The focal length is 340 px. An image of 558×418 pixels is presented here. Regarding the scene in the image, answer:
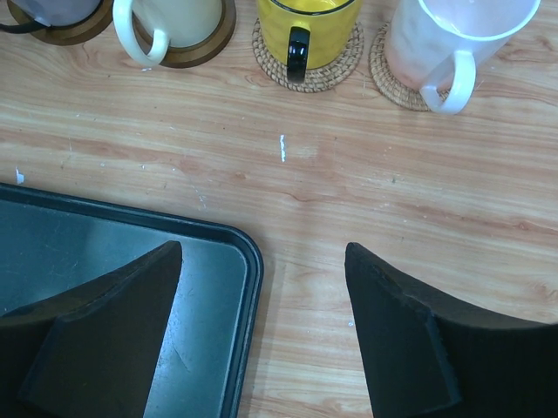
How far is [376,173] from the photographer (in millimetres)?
315

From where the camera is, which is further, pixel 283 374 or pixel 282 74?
pixel 282 74

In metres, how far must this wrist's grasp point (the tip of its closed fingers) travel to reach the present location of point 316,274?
0.167

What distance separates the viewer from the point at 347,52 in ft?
1.066

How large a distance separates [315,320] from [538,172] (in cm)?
24.9

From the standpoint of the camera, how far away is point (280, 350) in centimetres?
29.7

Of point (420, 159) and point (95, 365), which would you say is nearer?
point (95, 365)

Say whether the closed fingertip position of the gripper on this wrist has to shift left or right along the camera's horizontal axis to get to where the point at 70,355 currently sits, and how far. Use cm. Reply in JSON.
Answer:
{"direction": "left", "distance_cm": 3.7}

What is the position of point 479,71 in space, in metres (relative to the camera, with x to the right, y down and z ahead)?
(0.197, -0.131, 0.325)

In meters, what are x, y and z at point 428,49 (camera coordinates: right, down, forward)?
(0.114, -0.119, 0.252)

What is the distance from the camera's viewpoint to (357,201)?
12.30 inches

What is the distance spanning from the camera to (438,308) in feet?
0.254

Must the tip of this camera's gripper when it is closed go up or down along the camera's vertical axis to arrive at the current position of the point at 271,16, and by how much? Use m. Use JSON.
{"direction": "up", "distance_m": 0.164}

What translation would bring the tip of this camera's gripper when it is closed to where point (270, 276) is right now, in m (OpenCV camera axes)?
(0.001, 0.043, 0.156)

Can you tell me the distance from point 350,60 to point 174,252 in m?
0.268

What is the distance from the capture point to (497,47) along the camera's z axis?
9.61 inches

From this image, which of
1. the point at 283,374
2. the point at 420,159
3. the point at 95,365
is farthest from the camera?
the point at 420,159

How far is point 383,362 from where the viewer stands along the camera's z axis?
0.327 feet

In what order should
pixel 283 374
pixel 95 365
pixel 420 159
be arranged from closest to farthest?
pixel 95 365, pixel 283 374, pixel 420 159

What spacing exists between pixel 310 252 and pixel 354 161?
0.094m

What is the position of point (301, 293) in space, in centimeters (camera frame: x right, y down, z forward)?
(2.2, 7.8, 30.3)

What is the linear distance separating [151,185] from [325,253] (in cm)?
17.4

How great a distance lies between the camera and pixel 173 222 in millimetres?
292

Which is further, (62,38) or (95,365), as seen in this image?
(62,38)

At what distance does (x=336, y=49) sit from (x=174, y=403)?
341 millimetres

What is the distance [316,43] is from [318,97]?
0.207 feet

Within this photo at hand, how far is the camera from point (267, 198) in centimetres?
31.4
